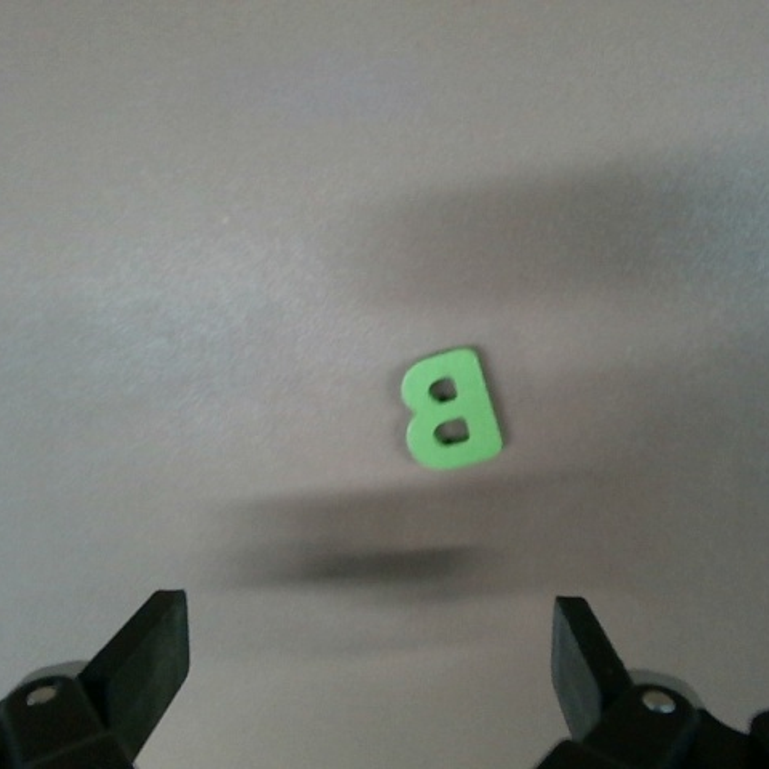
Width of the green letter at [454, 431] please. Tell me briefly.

Looks like 0.022 m.

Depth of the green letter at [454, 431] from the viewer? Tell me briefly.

About 0.175 m.

